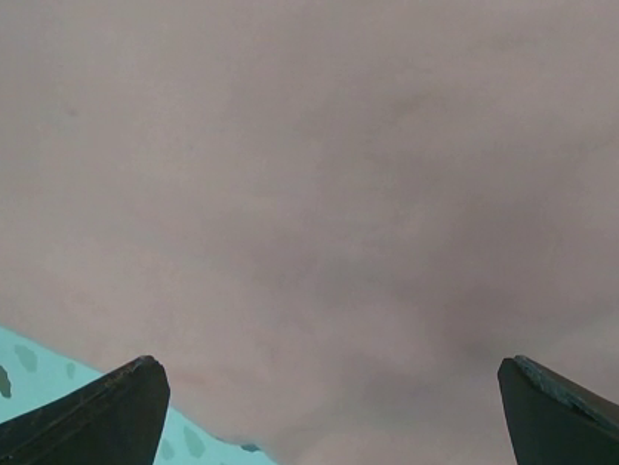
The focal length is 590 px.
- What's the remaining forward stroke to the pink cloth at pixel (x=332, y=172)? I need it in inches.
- 3 in
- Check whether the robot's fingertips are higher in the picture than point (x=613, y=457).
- yes
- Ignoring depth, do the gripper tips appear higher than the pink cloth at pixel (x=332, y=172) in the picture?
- no
